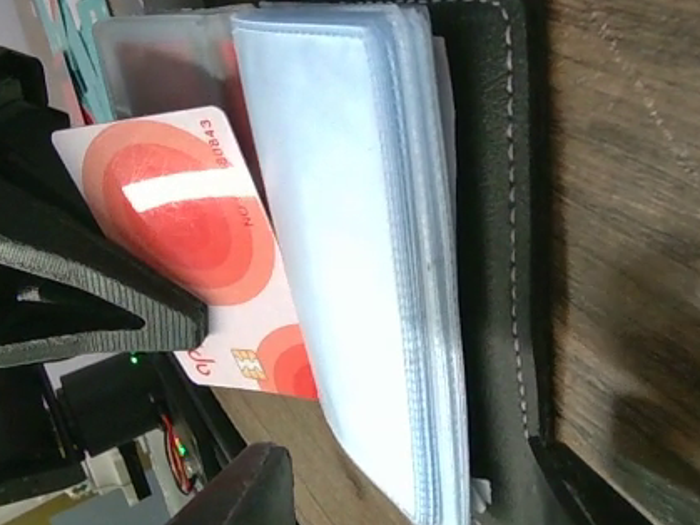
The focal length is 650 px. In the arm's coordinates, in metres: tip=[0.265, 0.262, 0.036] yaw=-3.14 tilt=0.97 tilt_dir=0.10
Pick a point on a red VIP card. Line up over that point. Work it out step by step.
Red VIP card: at (167, 186)
Going straight down, the gripper lands at: (512, 421)
Gap right in the picture ≈ -0.094 m
Gap up in the picture ≈ 0.013 m
Picture right, in the arm's axes = (cos(yaw), sin(yaw)) = (cos(-3.14), sin(-3.14)) = (-1.000, -0.002)
Picture up, in the arm's axes = (-sin(yaw), cos(yaw)) = (0.002, -1.000)
Move = gap right × picture right + gap up × picture up = -0.094 × (-1.000, -0.002) + 0.013 × (0.002, -1.000) = (0.094, -0.013) m
New position = tip + move = (0.265, 0.262) + (0.094, -0.013) = (0.359, 0.249) m
Length of the move = √(0.094² + (-0.013)²) = 0.095 m
Lined up already (within 0.02 m)? 0.095 ≥ 0.02, so no
